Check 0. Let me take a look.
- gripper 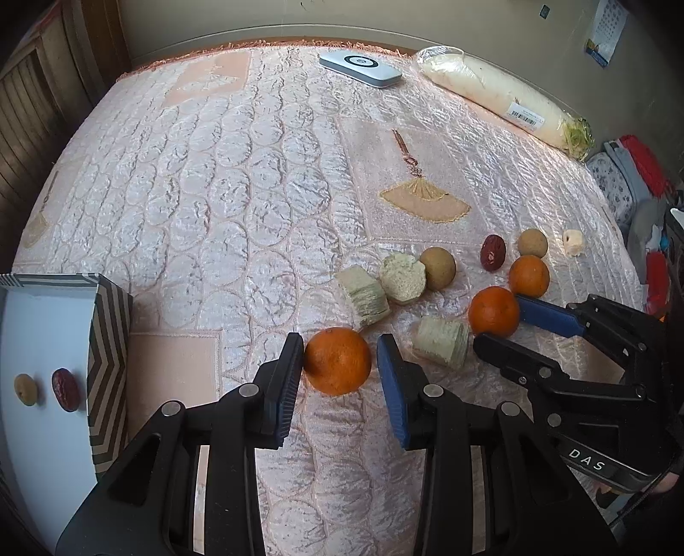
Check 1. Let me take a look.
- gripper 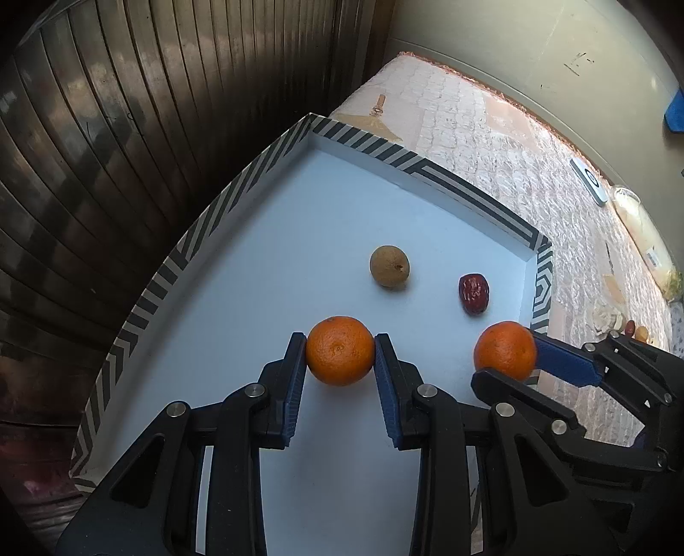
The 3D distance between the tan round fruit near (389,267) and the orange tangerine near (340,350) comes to 6 centimeters.
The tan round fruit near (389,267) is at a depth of 15 centimeters.
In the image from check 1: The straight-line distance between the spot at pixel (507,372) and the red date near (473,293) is 7 centimeters.
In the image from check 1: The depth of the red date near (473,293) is 16 centimeters.
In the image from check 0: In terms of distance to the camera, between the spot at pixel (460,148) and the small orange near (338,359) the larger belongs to the spot at pixel (460,148).
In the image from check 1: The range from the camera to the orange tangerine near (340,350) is 11 centimeters.
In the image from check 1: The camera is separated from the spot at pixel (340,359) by 11 centimeters.
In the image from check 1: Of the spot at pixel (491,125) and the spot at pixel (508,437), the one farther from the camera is the spot at pixel (491,125).
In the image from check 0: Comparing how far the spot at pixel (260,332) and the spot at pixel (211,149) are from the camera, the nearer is the spot at pixel (260,332).
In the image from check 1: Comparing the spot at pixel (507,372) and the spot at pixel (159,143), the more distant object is the spot at pixel (159,143).
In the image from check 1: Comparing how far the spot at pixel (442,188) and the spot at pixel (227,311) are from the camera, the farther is the spot at pixel (442,188).
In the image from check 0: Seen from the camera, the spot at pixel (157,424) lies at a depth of 6 centimeters.
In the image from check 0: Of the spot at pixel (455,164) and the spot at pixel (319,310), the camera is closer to the spot at pixel (319,310).
